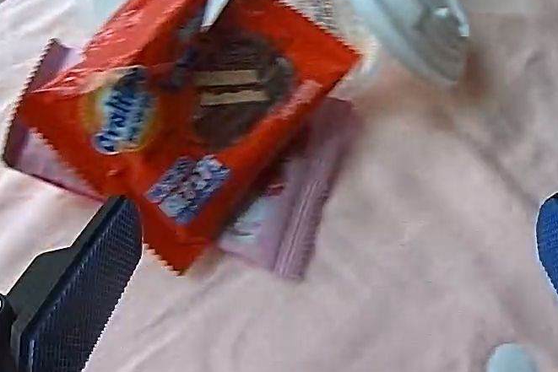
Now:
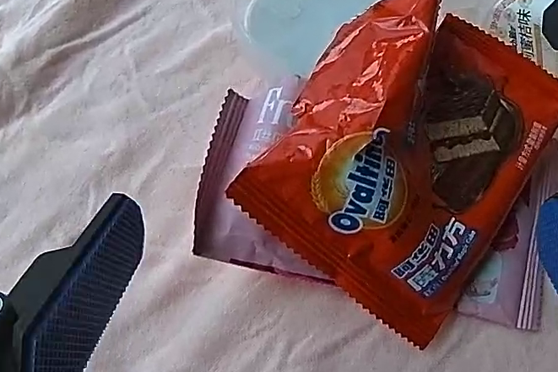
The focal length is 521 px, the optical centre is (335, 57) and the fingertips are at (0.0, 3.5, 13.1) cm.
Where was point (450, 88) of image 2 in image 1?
[228, 44]
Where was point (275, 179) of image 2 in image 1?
[54, 103]
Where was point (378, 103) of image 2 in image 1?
[139, 45]
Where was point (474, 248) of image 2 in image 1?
[229, 186]
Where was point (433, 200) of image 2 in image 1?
[190, 136]
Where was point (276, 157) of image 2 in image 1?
[56, 85]
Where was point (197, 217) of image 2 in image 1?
[10, 137]
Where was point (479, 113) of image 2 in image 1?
[254, 67]
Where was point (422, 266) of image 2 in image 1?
[172, 193]
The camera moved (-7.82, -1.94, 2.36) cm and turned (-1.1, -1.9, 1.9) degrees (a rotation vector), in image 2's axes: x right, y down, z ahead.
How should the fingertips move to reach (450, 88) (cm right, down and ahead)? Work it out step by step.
Match in image 1: (228, 44)
Lens distortion: small
Corrected for the turn = (228, 44) rotated by (1.1, 1.9, -1.9) degrees = (245, 37)
Parallax in x = 245 - 450 = -205 px
Pixels from centre = 245 - 335 = -90 px
Depth = (focal length * move right - pixels from centre * move ahead) / parallax = (521 * (-7.82) - (-90) * 2.36) / (-205) = (-4074.22 - (-212.4)) / (-205) = -3861.82 / (-205) = 18.8 cm
Right of the camera = (x - centre x) * depth / focal length = (450 - 335) * 18.8 / 521 = 4.1 cm
Down from the camera = (y - centre y) * depth / focal length = (88 - 57) * 18.8 / 521 = 1.1 cm
Offset = (right, down, depth) - fingertips = (4.1, 1.1, 18.8) - (0.0, 3.5, 13.1) = (4.1, -2.4, 5.7) cm
Between the fingers? no
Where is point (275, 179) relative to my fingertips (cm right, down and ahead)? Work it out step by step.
Match in image 1: (54, 103)
Lens distortion: too large to triangulate
Depth ~ 14.9 cm
Right of the camera = (x - centre x) * depth / focal length = (275 - 335) * 14.9 / 521 = -1.7 cm
Down from the camera = (y - centre y) * depth / focal length = (179 - 57) * 14.9 / 521 = 3.5 cm
Offset = (right, down, depth) - fingertips = (-1.7, 3.5, 14.9) - (0.0, 3.5, 13.1) = (-1.7, 0.0, 1.8) cm
Between the fingers? no
